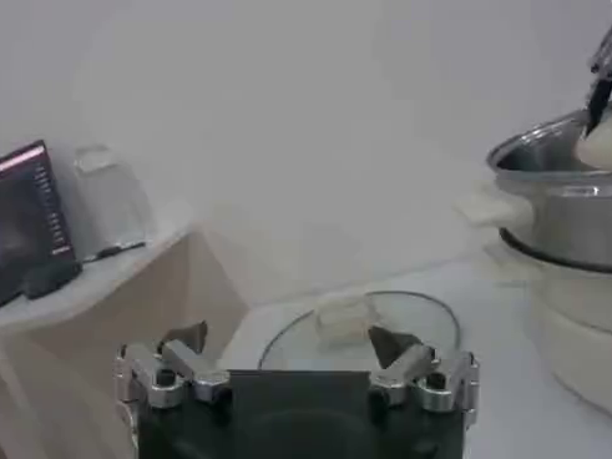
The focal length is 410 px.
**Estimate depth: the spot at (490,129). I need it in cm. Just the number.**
67.2

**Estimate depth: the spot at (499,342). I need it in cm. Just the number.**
50.9

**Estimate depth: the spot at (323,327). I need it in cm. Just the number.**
60.9

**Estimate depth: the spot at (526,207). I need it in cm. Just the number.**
33.8

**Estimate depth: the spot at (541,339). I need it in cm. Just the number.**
41.8

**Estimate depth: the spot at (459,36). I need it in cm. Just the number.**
63.7

